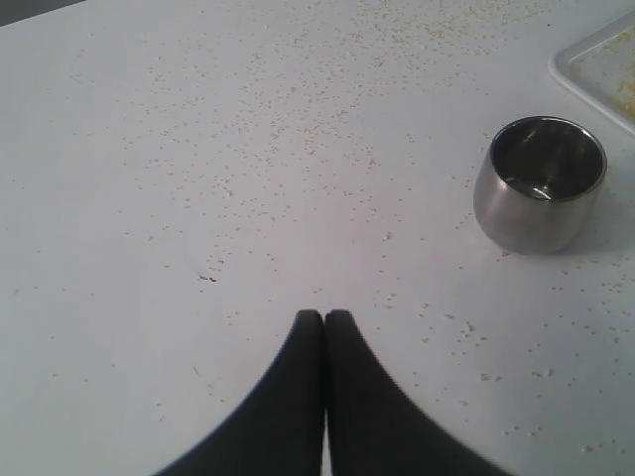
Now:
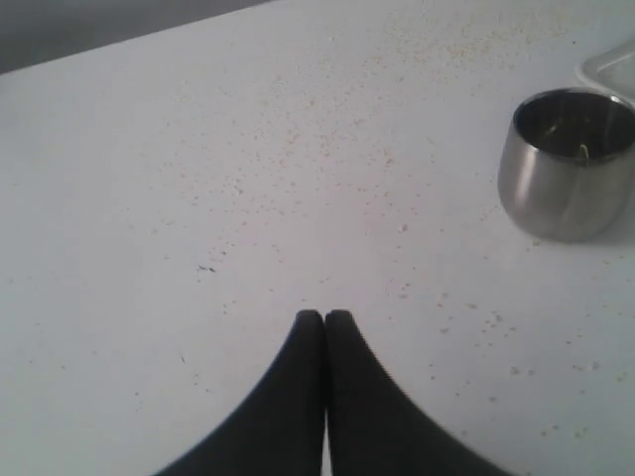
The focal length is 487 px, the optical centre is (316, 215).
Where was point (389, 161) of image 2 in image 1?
[372, 161]
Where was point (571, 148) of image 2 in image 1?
[540, 168]
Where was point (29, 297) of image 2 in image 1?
[37, 308]
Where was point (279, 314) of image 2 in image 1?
[278, 325]
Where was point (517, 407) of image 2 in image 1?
[485, 409]
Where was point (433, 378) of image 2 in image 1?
[416, 385]
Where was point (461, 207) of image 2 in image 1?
[440, 214]
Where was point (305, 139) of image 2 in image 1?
[288, 133]
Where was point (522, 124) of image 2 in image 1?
[499, 153]
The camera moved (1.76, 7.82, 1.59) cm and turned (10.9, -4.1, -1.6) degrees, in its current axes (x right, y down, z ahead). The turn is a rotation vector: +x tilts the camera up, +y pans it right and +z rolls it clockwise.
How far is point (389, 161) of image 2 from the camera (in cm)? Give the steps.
Match in image 1: (372, 161)
Lens distortion: small
With the camera's turn undone = (372, 161) rotated by (-10.9, 4.1, 1.6) degrees = (408, 256)
Disparity in y = 256 - 161 = 95 px
Pixels from centre = 256 - 215 = 41 px
Depth = (focal length · move down - pixels from centre · move ahead) / disparity = (487 · 7.82 - 41 · 1.59) / 95 = (3808.34 - 65.19) / 95 = 3743.15 / 95 = 39.4 cm
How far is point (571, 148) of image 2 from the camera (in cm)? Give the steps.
Match in image 1: (540, 168)
Lens distortion: small
With the camera's turn undone = (540, 168) rotated by (-10.9, 4.1, 1.6) degrees = (584, 268)
Disparity in y = 268 - 148 = 120 px
Pixels from centre = 268 - 215 = 53 px
Depth = (focal length · move down - pixels from centre · move ahead) / disparity = (487 · 7.82 - 53 · 1.59) / 120 = (3808.34 - 84.27) / 120 = 3724.07 / 120 = 31.0 cm
